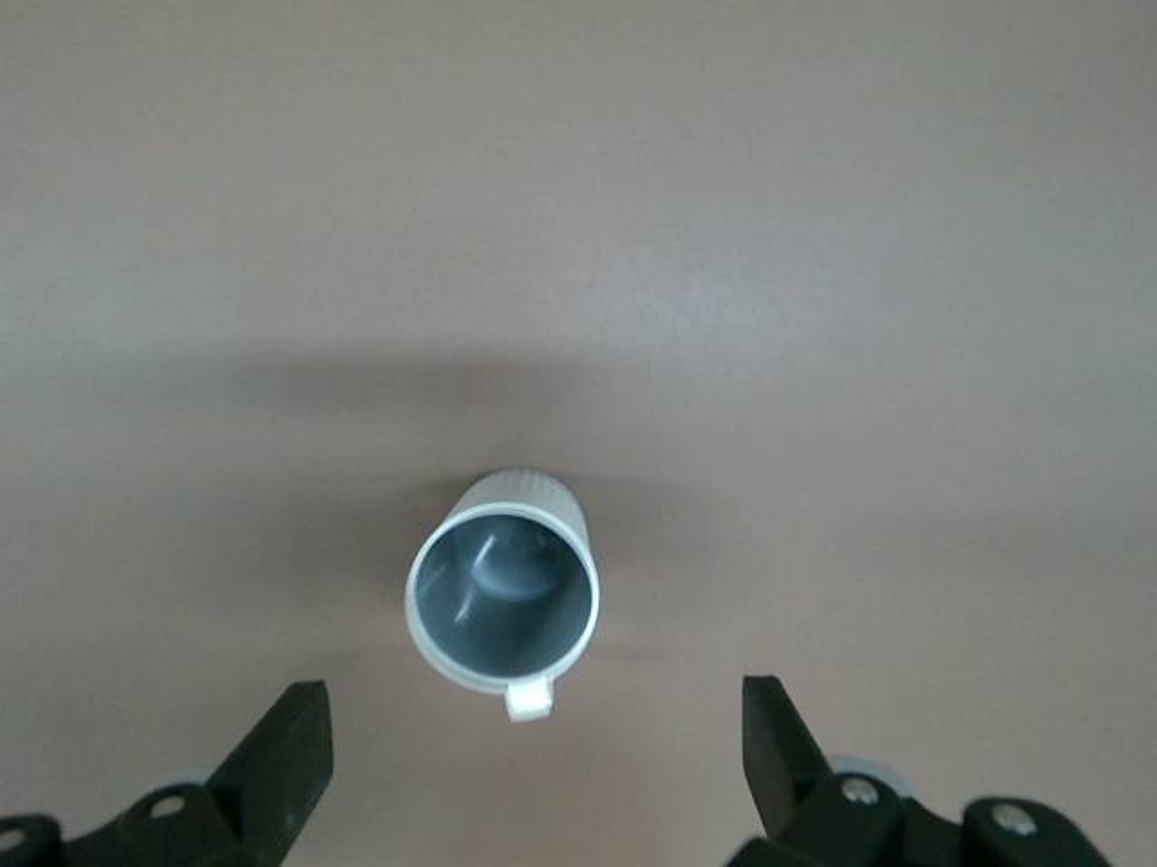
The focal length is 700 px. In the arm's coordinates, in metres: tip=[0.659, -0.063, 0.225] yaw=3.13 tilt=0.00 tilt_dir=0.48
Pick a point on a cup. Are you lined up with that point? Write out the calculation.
Cup: at (503, 578)
Spot straight below the gripper: (555, 534)
Gap right in the picture ≈ -0.031 m
Gap up in the picture ≈ -0.044 m
Picture right, in the arm's axes = (cos(yaw), sin(yaw)) = (cos(3.13), sin(3.13)) = (-1.000, 0.012)
Picture up, in the arm's axes = (-sin(yaw), cos(yaw)) = (-0.012, -1.000)
Move = gap right × picture right + gap up × picture up = -0.031 × (-1.000, 0.012) + (-0.044) × (-0.012, -1.000) = (0.032, 0.044) m
Goal = tip + move = (0.659, -0.063) + (0.032, 0.044) = (0.691, -0.019) m
Length of the move = √(0.032² + 0.044²) = 0.054 m
Lined up (within 0.02 m)? 0.054 ≥ 0.02, so no
